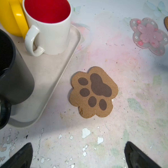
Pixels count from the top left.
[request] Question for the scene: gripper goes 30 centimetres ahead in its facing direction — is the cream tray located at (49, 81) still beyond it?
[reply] nope
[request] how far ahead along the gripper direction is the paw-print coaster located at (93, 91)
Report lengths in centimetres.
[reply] 14.1 centimetres
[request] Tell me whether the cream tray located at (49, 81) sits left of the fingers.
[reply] yep
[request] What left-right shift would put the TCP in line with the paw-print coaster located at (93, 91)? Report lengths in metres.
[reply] 0.037 metres to the right
